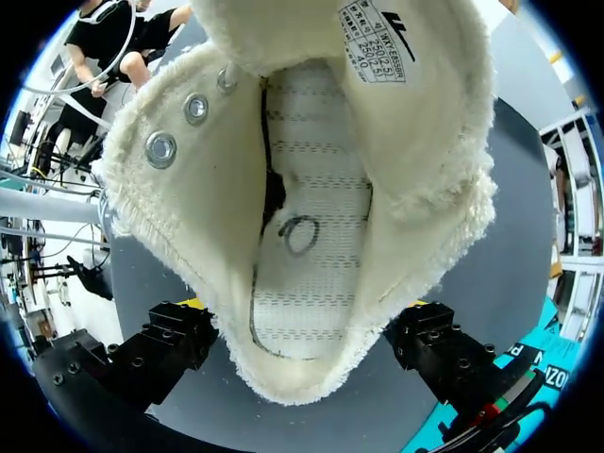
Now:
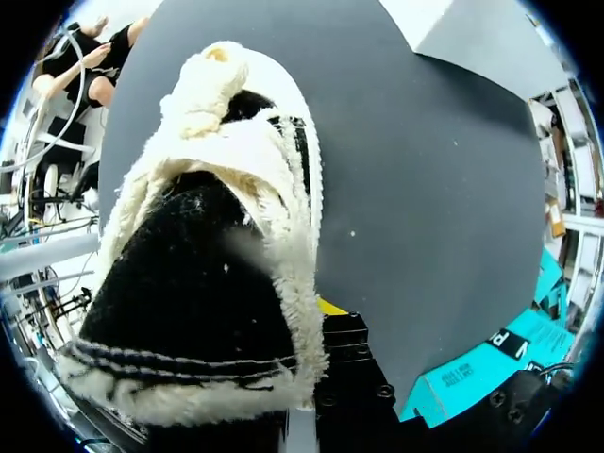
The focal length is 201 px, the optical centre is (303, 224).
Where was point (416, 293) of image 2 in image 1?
[468, 278]
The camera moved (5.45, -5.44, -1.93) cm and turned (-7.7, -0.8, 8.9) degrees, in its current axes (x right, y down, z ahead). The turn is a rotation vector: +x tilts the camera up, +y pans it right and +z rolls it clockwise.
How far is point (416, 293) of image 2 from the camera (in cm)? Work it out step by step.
Match in image 1: (468, 278)
Lens distortion: too large to triangulate
Depth by eye ≈ 15.1 cm
